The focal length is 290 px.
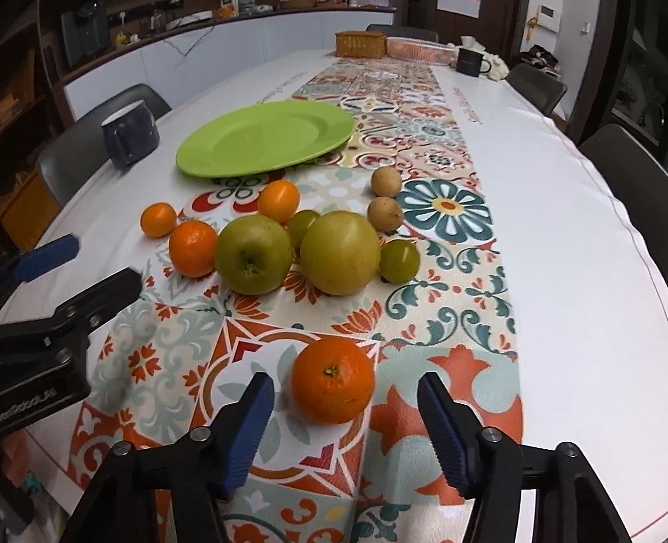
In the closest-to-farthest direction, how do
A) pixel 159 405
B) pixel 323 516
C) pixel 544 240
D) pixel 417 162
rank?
pixel 323 516 < pixel 159 405 < pixel 544 240 < pixel 417 162

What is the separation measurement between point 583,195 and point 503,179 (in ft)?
0.507

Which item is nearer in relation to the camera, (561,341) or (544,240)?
(561,341)

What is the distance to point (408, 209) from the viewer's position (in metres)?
0.240

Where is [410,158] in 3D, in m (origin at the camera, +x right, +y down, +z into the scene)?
(0.083, -0.127, 0.296)

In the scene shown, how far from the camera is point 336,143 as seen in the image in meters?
0.274

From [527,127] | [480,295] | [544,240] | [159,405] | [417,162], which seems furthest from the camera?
[527,127]

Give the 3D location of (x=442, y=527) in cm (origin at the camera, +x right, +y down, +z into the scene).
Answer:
(5.3, 12.6, 9.3)

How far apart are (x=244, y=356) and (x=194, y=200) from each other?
18.1 cm

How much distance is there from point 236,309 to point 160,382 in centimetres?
7.0

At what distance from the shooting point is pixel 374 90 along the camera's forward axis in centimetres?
48.4

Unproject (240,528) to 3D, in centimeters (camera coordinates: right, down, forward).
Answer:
(-5.0, 12.6, 9.6)

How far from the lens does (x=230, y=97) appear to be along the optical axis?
511mm

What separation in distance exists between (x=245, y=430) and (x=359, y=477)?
75 millimetres

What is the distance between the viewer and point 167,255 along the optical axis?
8.47 inches

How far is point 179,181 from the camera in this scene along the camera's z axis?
0.952 ft

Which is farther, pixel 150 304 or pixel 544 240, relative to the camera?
pixel 544 240

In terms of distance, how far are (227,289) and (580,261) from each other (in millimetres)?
312

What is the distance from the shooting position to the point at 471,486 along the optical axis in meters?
0.053

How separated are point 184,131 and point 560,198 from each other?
563mm

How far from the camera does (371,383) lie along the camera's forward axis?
0.405 ft

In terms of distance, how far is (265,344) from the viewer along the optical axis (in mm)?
164

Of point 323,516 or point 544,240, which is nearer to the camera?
point 323,516
